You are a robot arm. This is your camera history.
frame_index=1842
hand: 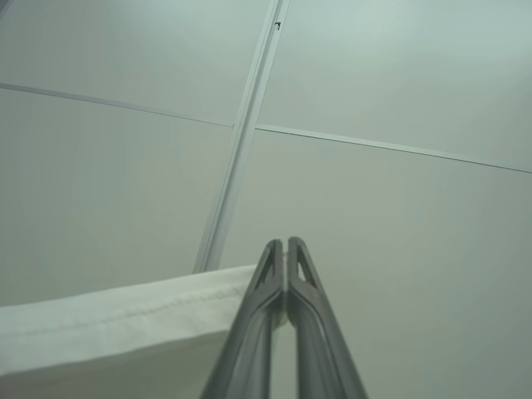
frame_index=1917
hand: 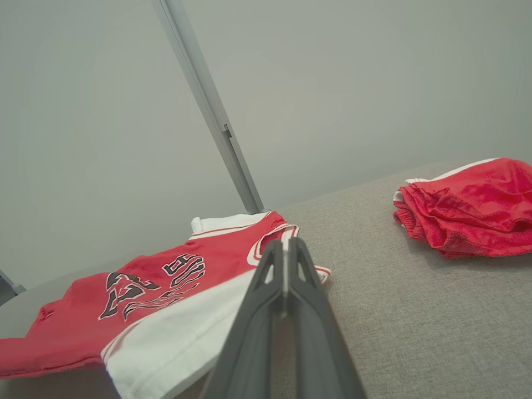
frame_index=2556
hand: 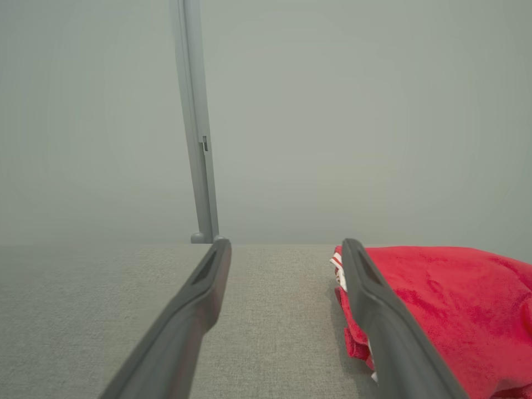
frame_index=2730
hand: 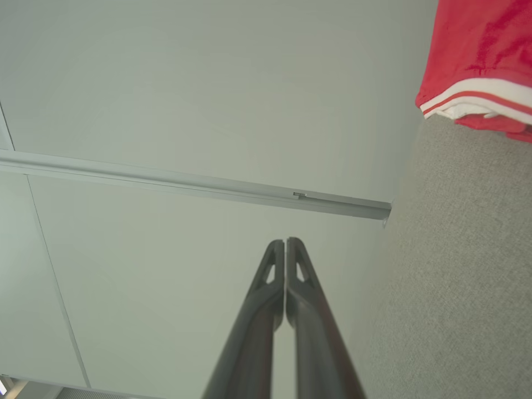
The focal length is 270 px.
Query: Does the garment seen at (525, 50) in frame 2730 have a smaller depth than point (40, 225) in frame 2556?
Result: yes
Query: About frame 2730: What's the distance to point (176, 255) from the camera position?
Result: 82.8cm
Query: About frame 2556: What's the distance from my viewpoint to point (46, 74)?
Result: 67.6cm
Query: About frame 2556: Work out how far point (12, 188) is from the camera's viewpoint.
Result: 77.2cm
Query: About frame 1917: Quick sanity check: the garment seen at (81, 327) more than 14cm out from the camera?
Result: yes
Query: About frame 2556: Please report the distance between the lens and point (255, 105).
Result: 64.9cm
